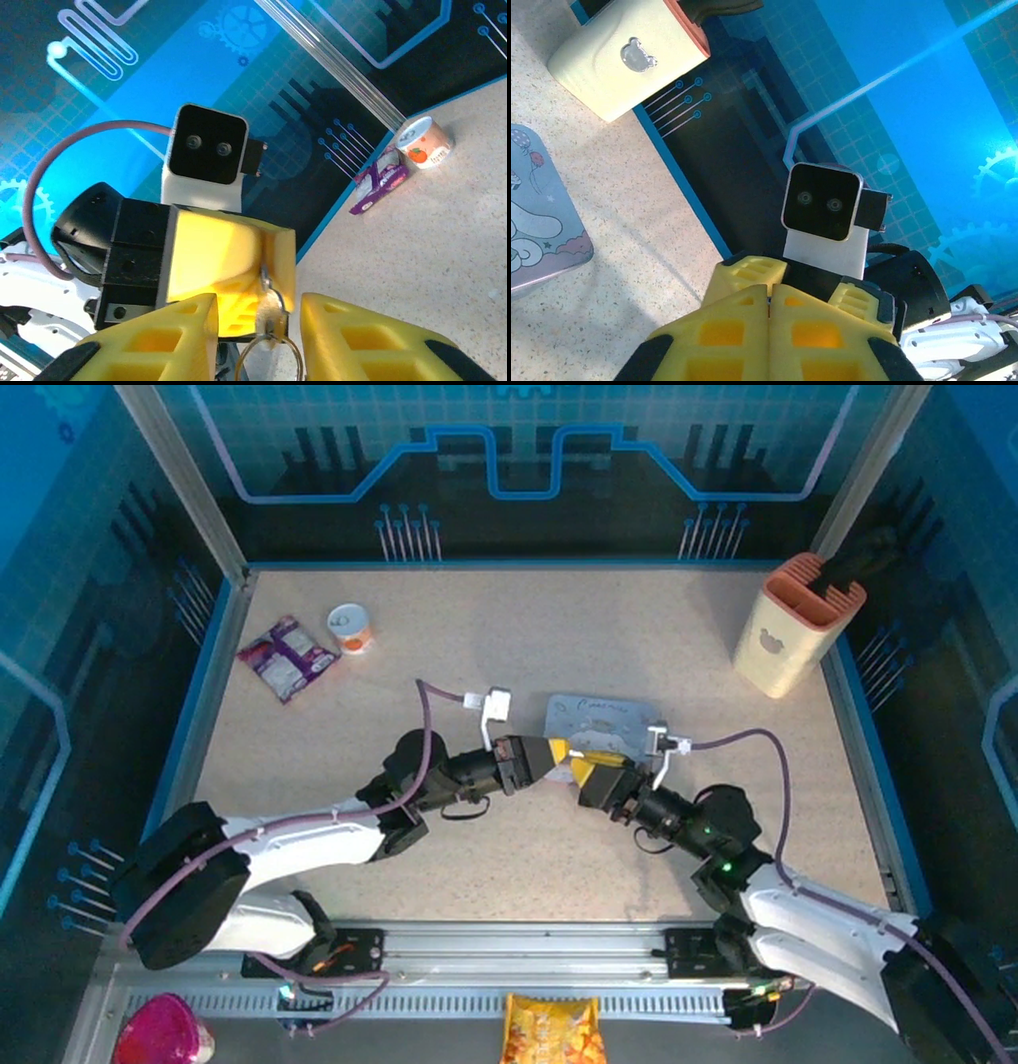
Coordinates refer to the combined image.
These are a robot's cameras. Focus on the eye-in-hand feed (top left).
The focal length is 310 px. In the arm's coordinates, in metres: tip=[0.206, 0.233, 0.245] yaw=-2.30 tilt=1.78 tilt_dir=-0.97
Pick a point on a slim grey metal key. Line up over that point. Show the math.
Slim grey metal key: at (273, 305)
Spot straight below the gripper: (264, 314)
Error right in the picture ~ 0.004 m
Error up in the picture ~ 0.001 m
Picture right, in the arm's axes = (cos(yaw), sin(yaw)) = (cos(-2.30), sin(-2.30)) = (-0.666, -0.746)
Picture up, in the arm's axes = (-sin(yaw), cos(yaw)) = (0.746, -0.666)
Move = error right * picture right + error up * picture up = 0.004 * (-0.666, -0.746) + 0.001 * (0.746, -0.666) = (-0.002, -0.004) m
Goal = tip + move = (0.206, 0.233) + (-0.002, -0.004) = (0.204, 0.229) m
Length of the move = sqrt((-0.002)**2 + (-0.004)**2) = 0.004 m
Already lined up (within 0.02 m)? 0.004 < 0.02, so yes
